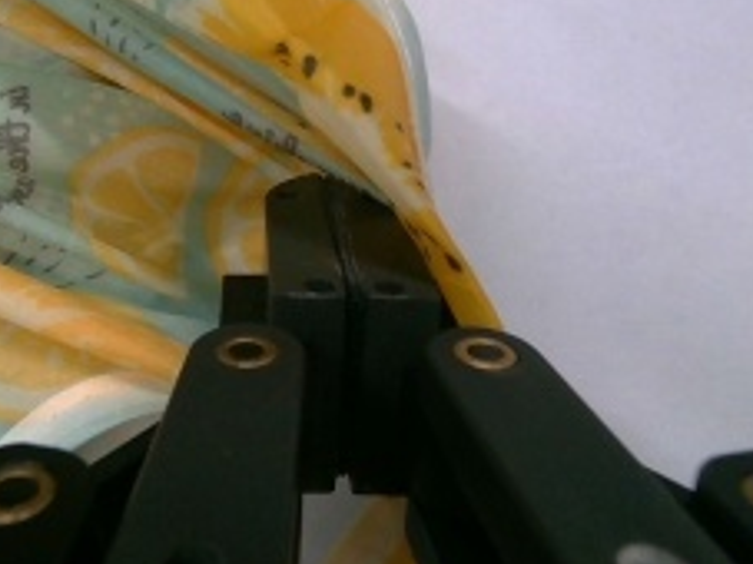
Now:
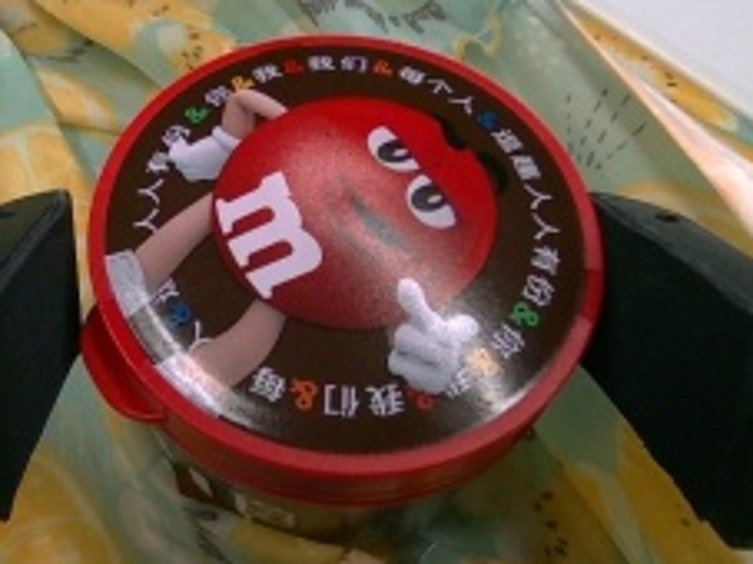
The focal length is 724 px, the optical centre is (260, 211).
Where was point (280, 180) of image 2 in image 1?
out of view
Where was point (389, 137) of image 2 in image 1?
out of view
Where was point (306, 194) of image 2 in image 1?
out of view
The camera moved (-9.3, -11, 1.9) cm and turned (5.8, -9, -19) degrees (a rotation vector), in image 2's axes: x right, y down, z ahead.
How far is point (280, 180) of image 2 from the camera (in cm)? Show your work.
Same point in image 1: out of view, so can't triangulate
Depth ≈ 7.8 cm
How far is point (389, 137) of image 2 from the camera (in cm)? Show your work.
Same point in image 1: out of view, so can't triangulate
Depth ≈ 8.1 cm
